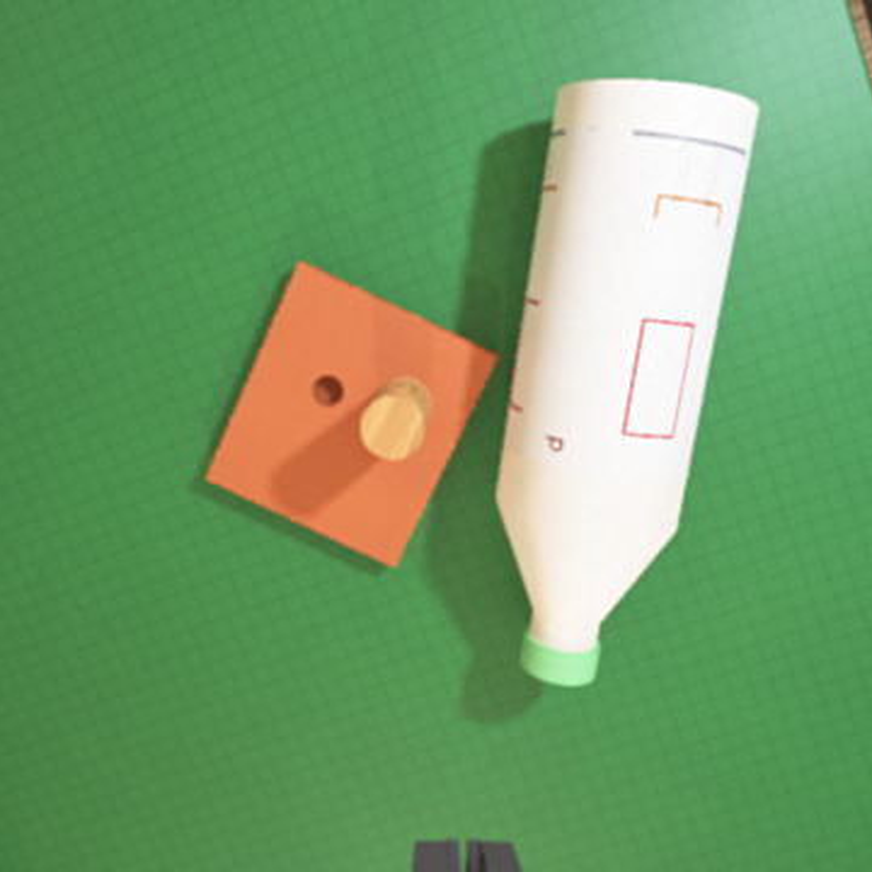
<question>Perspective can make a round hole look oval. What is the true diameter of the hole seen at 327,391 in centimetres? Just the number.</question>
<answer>1.3</answer>
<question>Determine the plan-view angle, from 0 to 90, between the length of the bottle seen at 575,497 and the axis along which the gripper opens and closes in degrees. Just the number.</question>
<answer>84</answer>
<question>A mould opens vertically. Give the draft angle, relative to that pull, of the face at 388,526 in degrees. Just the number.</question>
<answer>90</answer>
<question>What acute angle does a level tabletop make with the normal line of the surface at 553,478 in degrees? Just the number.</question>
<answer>59</answer>
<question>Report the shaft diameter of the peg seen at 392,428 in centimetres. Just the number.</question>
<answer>2.3</answer>
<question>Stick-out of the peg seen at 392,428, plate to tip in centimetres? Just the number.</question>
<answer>5.4</answer>
